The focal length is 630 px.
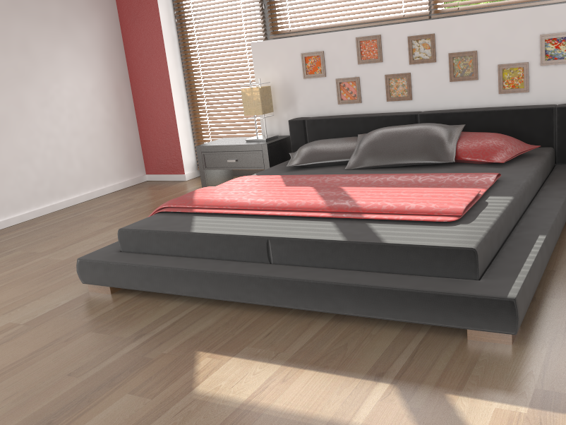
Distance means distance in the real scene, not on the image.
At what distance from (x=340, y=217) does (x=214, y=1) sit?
11.4 feet

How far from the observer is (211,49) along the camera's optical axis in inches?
226

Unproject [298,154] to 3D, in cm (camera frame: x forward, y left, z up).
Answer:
(434, -11, 40)

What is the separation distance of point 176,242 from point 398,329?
47.1 inches

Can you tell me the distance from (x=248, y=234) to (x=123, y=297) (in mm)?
769

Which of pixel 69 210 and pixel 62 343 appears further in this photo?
pixel 69 210

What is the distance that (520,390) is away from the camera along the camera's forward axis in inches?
75.9

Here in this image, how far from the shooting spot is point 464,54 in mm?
4349

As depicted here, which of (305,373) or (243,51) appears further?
(243,51)

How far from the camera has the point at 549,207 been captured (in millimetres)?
3146

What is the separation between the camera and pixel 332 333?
97.3 inches

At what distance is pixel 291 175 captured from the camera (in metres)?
3.92

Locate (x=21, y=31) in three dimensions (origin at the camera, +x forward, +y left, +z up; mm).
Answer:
(5080, 2089, 1448)

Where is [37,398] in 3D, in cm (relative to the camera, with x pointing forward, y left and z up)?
(226, 88, -66)

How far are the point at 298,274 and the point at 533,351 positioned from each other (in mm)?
966

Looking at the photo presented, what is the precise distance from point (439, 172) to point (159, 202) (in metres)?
2.52

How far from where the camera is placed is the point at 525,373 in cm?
202

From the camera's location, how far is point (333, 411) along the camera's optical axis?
1.94 meters

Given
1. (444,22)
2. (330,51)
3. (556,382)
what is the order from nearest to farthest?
(556,382)
(444,22)
(330,51)

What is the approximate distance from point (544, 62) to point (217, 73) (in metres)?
2.88

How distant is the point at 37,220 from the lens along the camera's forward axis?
16.8 ft

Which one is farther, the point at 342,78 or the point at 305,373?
the point at 342,78

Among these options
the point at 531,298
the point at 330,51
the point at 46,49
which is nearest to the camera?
the point at 531,298
